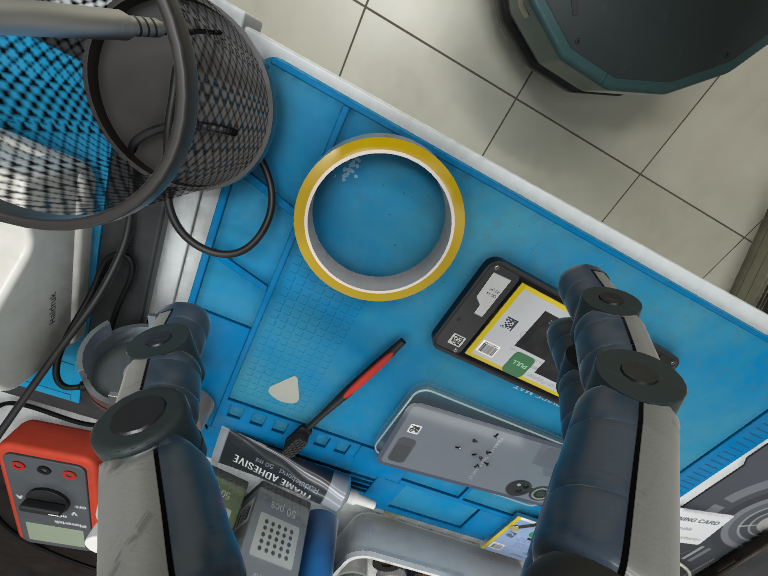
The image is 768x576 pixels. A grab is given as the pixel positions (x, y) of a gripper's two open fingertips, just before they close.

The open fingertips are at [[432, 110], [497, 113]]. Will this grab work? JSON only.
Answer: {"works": false, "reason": "misses"}

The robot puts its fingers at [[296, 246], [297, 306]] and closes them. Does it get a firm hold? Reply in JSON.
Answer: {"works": false, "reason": "finger_hits_object"}

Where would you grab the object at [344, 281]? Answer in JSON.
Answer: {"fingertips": [[423, 221], [479, 223]]}

